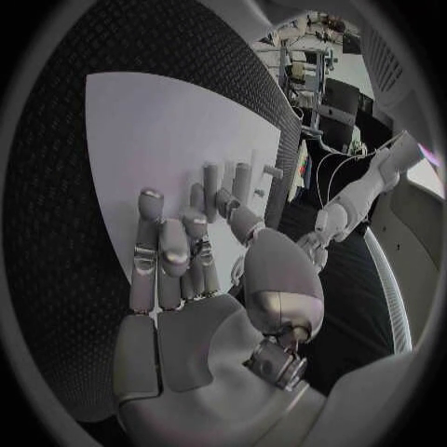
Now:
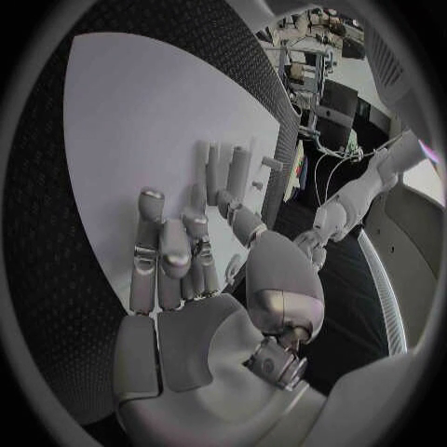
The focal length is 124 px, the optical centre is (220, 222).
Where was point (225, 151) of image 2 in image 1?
[229, 168]
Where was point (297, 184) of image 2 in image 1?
[302, 184]
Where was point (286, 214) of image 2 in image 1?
[290, 214]
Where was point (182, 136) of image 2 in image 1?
[189, 160]
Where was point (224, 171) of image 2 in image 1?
[228, 185]
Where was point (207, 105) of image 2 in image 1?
[210, 129]
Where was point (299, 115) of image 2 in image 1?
[300, 117]
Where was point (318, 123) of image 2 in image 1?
[320, 122]
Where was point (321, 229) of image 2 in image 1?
[323, 231]
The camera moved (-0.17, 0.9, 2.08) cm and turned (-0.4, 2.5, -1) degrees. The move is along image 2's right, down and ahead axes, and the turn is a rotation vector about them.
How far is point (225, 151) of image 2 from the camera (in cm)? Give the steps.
Match in image 1: (229, 168)
Lens distortion: too large to triangulate
Depth: about 14.9 cm
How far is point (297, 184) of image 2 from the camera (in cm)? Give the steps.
Match in image 1: (302, 184)
Lens distortion: too large to triangulate
Depth: about 140.5 cm
